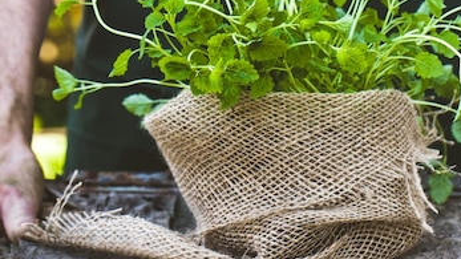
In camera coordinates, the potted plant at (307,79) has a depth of 111.8 centimeters.
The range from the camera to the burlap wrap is 110.6 centimeters.
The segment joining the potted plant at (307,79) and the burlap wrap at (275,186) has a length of 8.1 centimeters.
